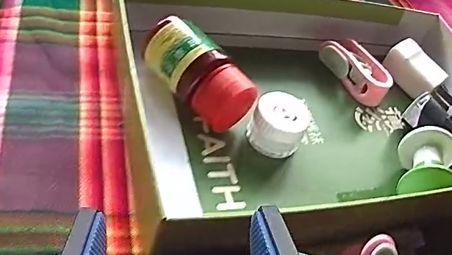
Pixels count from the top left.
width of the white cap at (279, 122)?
2.5 cm.
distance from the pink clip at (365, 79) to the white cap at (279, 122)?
8.2 cm.
